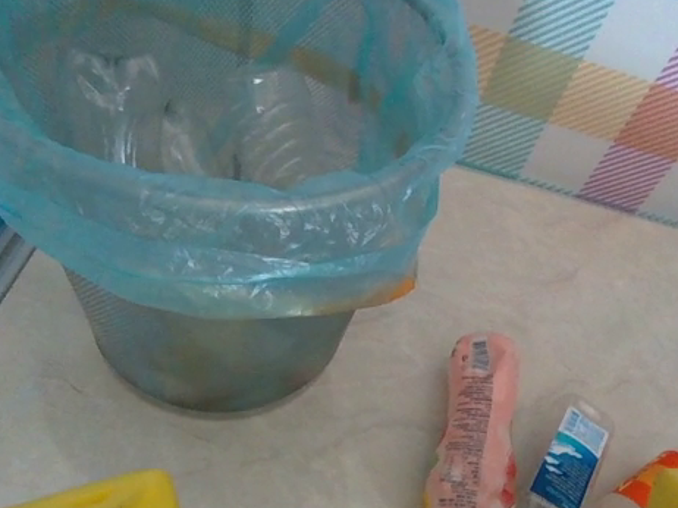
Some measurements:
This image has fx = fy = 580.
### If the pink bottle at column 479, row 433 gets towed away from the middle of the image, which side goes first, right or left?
Right

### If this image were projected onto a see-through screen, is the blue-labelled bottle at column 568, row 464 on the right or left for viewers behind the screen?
Left

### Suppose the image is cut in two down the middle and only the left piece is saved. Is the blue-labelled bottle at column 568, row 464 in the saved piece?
No

